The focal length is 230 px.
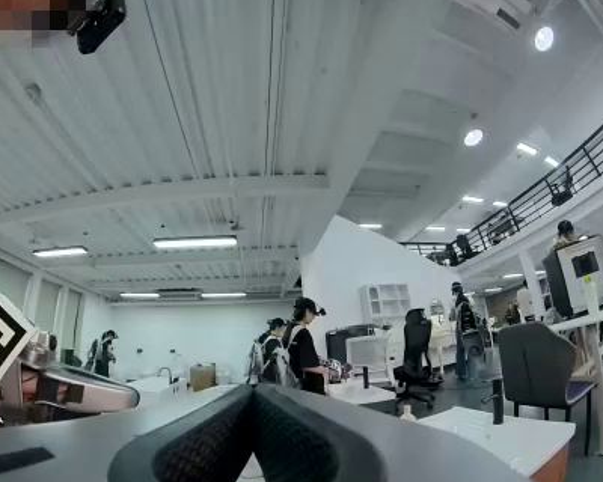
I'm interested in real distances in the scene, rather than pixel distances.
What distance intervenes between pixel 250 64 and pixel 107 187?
82.77 inches

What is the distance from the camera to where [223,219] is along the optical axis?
10.301 ft

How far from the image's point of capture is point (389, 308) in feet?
14.571

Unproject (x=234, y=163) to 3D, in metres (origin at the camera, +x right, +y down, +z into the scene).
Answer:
(-0.671, -0.823, 2.271)

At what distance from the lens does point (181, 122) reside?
170.2 cm

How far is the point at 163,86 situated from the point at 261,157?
111.9 cm

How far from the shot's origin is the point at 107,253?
11.382 feet

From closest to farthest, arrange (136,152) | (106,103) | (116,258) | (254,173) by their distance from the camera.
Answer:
(106,103) → (136,152) → (254,173) → (116,258)

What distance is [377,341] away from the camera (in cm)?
223.1

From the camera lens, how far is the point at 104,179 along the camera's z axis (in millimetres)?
1967

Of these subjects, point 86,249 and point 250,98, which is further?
point 86,249

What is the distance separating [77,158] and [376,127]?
2.813 metres

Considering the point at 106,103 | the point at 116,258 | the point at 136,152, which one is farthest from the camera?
the point at 116,258

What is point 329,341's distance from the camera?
3255 mm

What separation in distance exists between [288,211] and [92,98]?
2.577m

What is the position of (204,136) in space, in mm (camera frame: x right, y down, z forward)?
(-841, -980, 1885)

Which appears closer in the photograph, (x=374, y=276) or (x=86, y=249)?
(x=86, y=249)

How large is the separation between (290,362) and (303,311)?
0.494 meters

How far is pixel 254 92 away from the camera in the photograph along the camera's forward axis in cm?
162.9

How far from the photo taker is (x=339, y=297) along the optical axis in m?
4.258

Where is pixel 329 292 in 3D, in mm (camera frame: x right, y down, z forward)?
(532, 949, 4186)

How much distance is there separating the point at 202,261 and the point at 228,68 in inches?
130.91

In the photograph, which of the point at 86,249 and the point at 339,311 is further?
the point at 339,311
